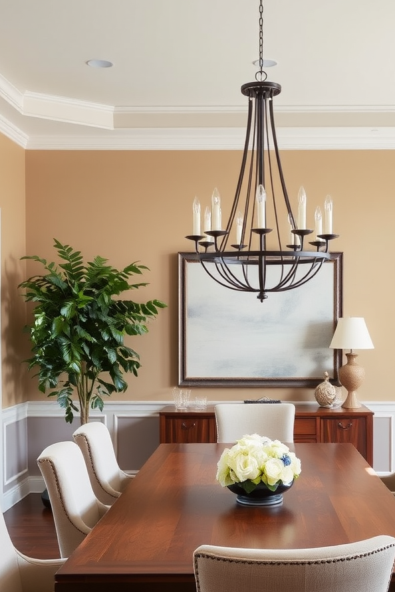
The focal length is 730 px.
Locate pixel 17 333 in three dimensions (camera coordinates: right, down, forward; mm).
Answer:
(-1458, 310, 6062)

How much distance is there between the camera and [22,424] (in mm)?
6085

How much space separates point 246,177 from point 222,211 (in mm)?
394

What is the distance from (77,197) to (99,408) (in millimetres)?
1789

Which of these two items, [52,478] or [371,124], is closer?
[52,478]

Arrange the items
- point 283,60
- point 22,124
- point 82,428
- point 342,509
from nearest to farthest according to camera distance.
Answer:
point 342,509 < point 82,428 < point 283,60 < point 22,124

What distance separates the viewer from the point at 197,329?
20.0 feet

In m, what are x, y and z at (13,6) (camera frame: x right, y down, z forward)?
(-0.98, -1.54, 4.14)

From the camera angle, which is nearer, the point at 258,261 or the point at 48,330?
the point at 258,261

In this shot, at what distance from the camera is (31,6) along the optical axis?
4.16 metres

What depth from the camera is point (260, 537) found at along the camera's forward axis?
2.28 m

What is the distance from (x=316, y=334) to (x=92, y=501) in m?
3.16

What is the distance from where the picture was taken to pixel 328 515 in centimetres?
254

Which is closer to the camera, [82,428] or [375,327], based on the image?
[82,428]

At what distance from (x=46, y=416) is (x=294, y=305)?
2.27m

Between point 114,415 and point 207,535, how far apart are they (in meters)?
3.89

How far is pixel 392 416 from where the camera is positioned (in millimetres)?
5979

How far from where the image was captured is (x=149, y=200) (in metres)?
6.21

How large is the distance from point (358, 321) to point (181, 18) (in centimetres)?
261

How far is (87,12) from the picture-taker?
4.21 m

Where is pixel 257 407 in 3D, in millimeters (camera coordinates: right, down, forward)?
(382, 719, 4667)

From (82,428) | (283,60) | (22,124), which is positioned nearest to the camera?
(82,428)

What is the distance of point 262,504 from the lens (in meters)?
2.69
